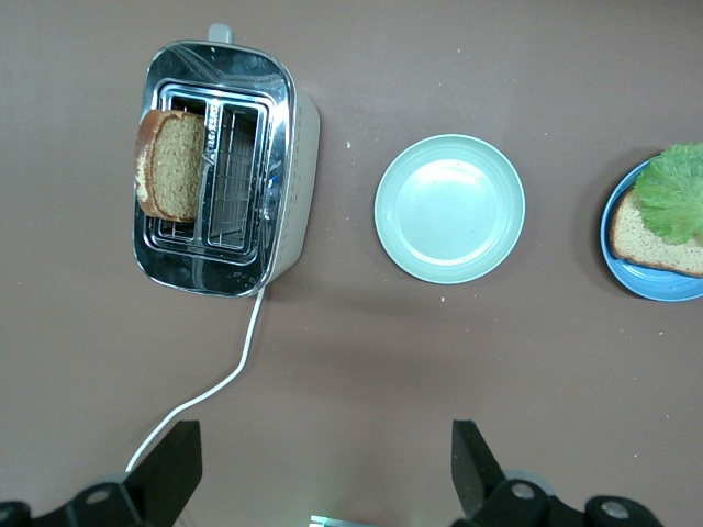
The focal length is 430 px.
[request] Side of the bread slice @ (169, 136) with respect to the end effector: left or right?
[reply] left
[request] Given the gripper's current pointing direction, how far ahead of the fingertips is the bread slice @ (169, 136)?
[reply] 24.0 cm
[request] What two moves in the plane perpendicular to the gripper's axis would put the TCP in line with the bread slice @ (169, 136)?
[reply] 16.1 cm to the left; 16.3 cm up
